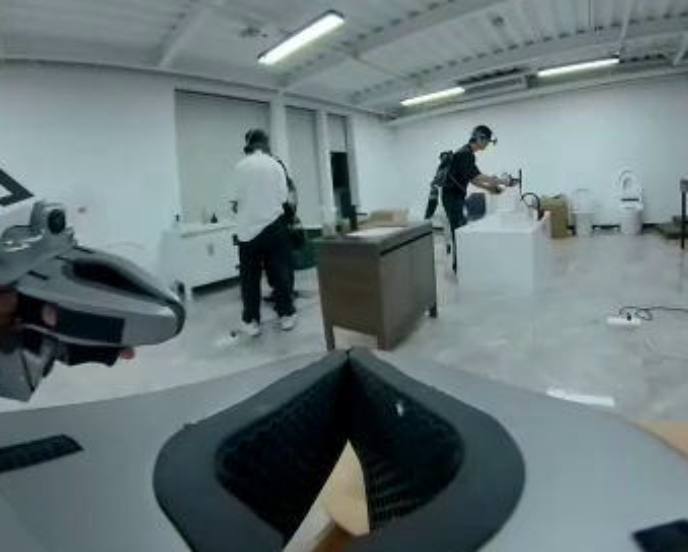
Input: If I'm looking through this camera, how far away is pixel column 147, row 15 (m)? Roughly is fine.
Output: 2.0 m.
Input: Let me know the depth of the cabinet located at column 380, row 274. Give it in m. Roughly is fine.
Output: 1.7 m.
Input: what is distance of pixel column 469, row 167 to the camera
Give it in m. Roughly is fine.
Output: 2.9 m.
